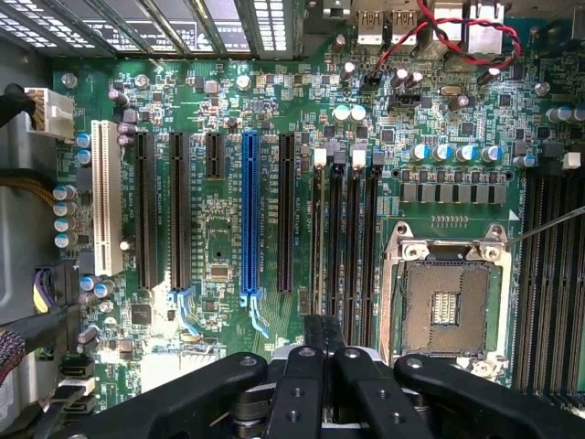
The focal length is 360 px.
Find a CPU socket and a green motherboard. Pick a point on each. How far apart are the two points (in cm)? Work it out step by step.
CPU socket: at (448, 293), depth ≈ 21.2 cm
Green motherboard: at (220, 230), depth ≈ 21.1 cm
Offset across the image ≈ 13.9 cm
Depth offset = 21.2 - 21.1 = 0.1 cm
Straight-line distance = sqrt(offset across the image^2 + depth offset^2) = sqrt(13.9^2 + 0.1^2) = 13.9 cm
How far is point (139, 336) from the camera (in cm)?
21.6
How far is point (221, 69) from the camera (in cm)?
20.3
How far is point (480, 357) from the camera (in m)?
0.213
